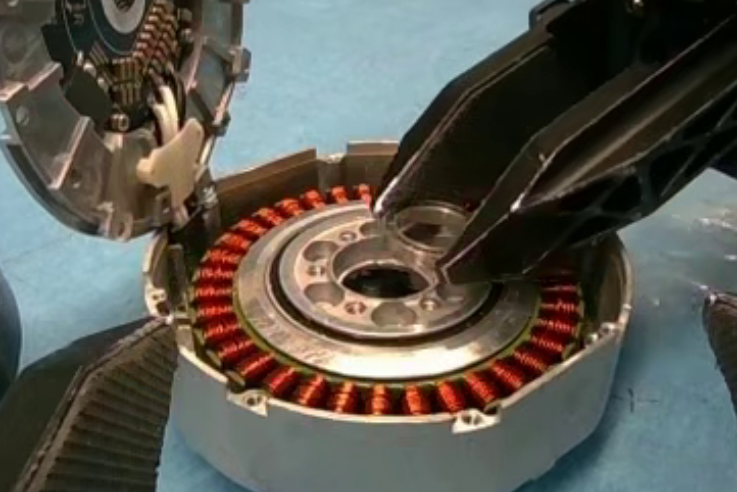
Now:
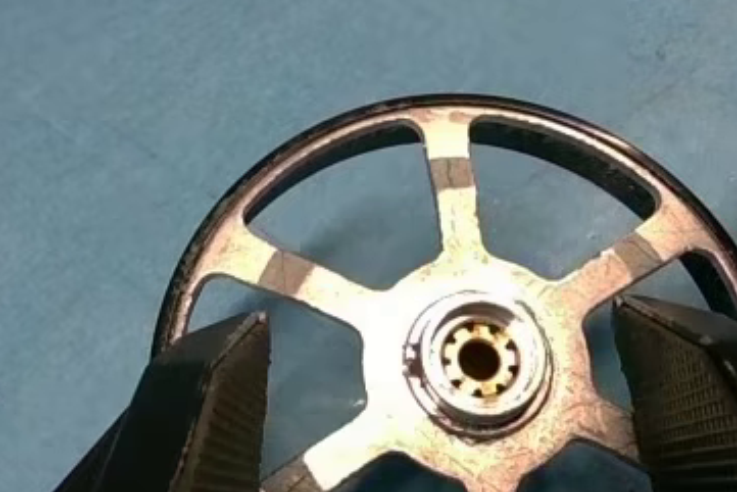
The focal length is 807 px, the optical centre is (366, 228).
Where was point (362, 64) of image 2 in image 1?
out of view
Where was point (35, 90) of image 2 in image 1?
out of view
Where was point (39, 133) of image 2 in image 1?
out of view
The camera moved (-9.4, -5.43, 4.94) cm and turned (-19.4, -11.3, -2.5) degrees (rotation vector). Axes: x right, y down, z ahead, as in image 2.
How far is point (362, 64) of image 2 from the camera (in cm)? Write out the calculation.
Same point in image 1: out of view, so can't triangulate
Depth ≈ 19.0 cm
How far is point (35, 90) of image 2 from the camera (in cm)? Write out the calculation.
Same point in image 1: out of view, so can't triangulate
Depth ≈ 19.3 cm
